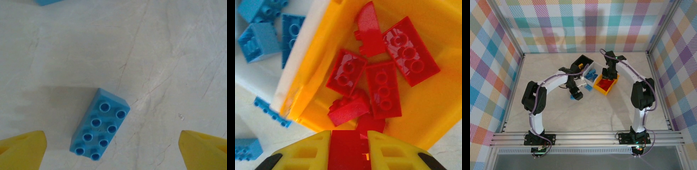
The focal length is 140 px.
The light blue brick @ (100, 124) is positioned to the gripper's left.
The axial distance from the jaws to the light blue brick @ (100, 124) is 1.0 in.
